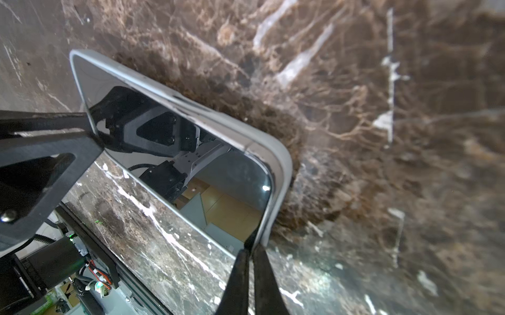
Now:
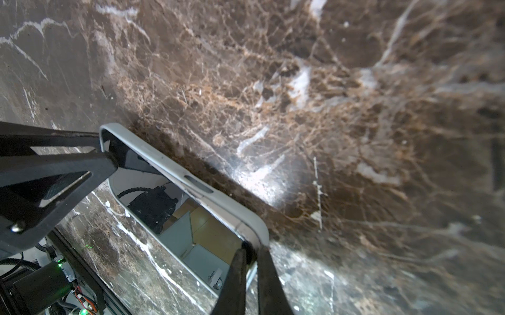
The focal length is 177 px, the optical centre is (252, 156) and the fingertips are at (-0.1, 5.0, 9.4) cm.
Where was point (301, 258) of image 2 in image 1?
[350, 195]
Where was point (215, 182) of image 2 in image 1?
[224, 105]
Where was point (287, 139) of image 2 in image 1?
out of view
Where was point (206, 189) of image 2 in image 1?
[205, 109]
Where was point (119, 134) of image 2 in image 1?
[92, 57]
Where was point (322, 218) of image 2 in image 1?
[395, 122]
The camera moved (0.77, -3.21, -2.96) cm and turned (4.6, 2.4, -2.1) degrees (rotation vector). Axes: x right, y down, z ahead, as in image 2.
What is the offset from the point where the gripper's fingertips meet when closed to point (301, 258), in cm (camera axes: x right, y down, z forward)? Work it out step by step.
Same point in image 1: (350, 195)
Lens distortion: small, but non-square pixels can throw off triangulation
Estimated depth ~ 9.8 cm
Right of the camera ~ 2.7 cm
Down from the camera ~ 5.3 cm
From the fingertips = (right, down, depth) - fingertips = (2.7, 5.3, 9.8) - (-0.1, 5.0, 9.4) = (2.8, 0.3, 0.4) cm
Between the fingers? maybe
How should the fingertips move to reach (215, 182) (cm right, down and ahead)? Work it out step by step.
Same point in image 1: (224, 105)
Lens distortion: small
Without the rotation = (224, 105) rotated by (-4.6, -2.4, 2.1) degrees = (219, 119)
Parallax in y = 119 - 182 = -63 px
Pixels from centre = 119 - 156 = -37 px
Depth = (focal length * move down - pixels from centre * move ahead) / parallax = (177 * (-3.21) - (-37) * (-2.96)) / (-63) = (-568.17 - 109.52) / (-63) = -677.69 / (-63) = 10.8 cm
Right of the camera = (x - centre x) * depth / focal length = (215 - 252) * 10.8 / 177 = -2.3 cm
Down from the camera = (y - centre y) * depth / focal length = (182 - 156) * 10.8 / 177 = 1.6 cm
From the fingertips = (right, down, depth) - fingertips = (-2.3, 1.6, 10.8) - (-0.1, 5.0, 9.4) = (-2.2, -3.4, 1.4) cm
Between the fingers? no
